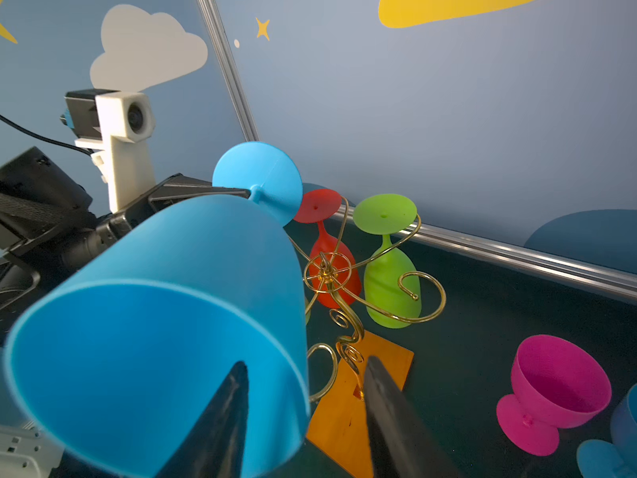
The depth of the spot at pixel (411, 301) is 14.9 inches.
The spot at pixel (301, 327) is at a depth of 3.3 inches.
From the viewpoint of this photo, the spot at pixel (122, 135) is 7.3 inches away.
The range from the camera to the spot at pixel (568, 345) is 14.5 inches.
